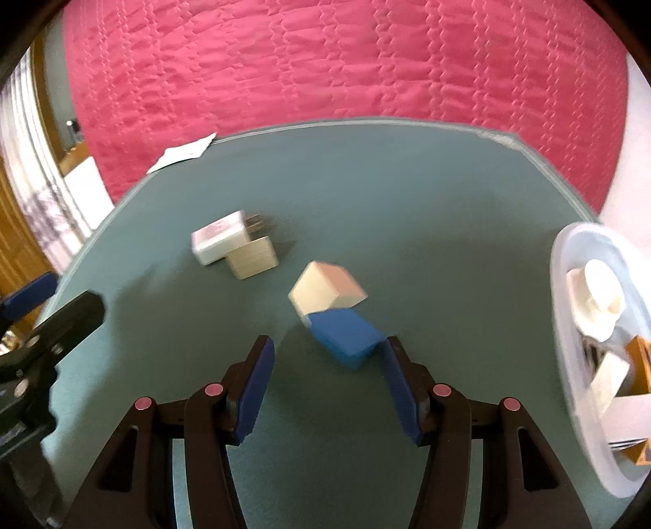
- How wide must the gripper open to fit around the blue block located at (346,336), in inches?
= 1.3
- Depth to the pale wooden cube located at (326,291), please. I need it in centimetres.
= 13.0
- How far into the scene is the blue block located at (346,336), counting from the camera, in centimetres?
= 11.6
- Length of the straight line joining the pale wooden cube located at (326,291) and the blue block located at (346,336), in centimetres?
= 2.7
